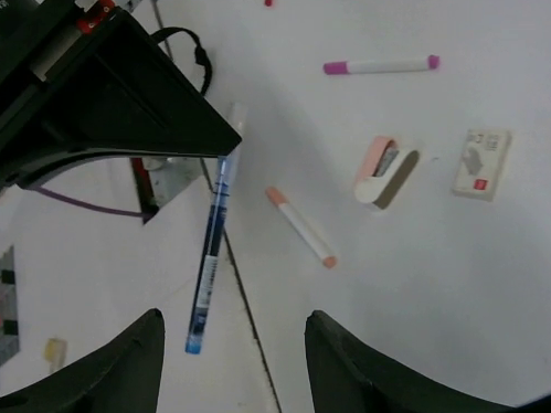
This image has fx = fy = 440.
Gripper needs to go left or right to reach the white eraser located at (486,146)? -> right
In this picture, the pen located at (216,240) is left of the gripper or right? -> left
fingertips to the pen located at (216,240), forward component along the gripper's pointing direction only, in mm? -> 79
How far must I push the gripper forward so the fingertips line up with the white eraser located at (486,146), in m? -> 0.210
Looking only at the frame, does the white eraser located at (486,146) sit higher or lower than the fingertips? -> higher
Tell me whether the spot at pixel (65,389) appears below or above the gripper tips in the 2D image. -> below
